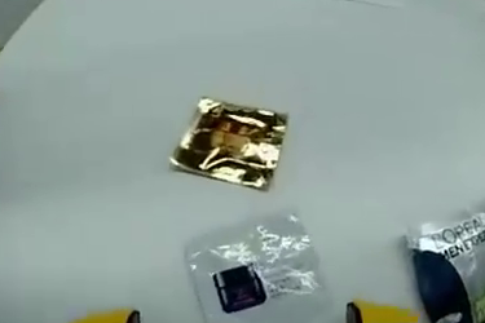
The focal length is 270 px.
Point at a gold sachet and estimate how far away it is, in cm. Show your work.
Location: (232, 142)
Opposite edges: (187, 130), (280, 153)
Size in pixels = √((280 - 187)² + (153 - 130)²) = 96 px
Real size ≈ 6.4 cm
Distance from the camera = focal length × real size / size in pixels = 270 × 6.4 / 96 = 18.0 cm
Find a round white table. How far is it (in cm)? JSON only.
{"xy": [102, 66], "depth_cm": 22.7}
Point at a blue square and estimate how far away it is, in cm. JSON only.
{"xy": [256, 279], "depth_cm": 13.5}
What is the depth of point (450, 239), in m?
0.138
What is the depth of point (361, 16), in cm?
28.5
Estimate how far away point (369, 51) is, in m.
0.240
